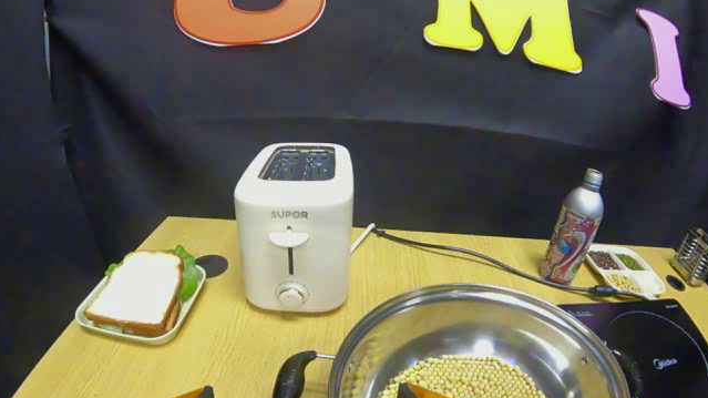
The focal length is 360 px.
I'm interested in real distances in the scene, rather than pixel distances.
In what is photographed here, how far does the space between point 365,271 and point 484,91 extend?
0.432 m

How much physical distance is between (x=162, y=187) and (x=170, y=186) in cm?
1.7

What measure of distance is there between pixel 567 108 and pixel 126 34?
2.782 feet

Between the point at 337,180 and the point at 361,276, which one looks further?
the point at 361,276

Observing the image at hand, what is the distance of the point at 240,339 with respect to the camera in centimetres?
32.2

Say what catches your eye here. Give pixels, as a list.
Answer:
- induction cooktop [659, 366]
- snack tray [625, 266]

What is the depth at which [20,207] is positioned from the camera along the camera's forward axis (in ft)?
1.358

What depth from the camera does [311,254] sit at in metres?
0.334

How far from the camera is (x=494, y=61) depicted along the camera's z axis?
0.586m

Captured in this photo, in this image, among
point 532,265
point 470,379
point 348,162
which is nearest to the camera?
point 470,379

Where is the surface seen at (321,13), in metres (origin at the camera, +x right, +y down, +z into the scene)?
(-0.044, -0.369, 0.539)

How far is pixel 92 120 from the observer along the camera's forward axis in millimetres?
520

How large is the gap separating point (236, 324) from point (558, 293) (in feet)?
1.415

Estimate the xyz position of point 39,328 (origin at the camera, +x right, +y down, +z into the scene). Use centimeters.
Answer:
(-59.7, 25.8, 43.0)

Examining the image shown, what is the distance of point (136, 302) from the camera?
0.308 m

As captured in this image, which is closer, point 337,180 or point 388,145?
point 337,180

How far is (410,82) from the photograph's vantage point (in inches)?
23.42

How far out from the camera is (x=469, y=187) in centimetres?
65.1
